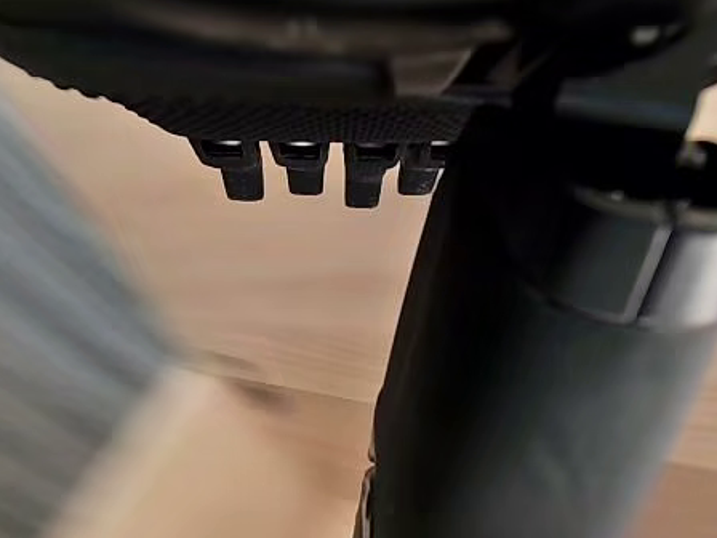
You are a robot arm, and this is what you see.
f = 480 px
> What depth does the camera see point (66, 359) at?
608 mm.
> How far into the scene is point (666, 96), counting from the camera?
48 mm.
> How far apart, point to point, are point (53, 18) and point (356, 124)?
40 mm.
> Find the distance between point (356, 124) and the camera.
73 mm.
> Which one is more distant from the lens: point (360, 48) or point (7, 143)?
Point (7, 143).
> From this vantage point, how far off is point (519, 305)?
47 mm.
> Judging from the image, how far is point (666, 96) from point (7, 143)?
717 mm.
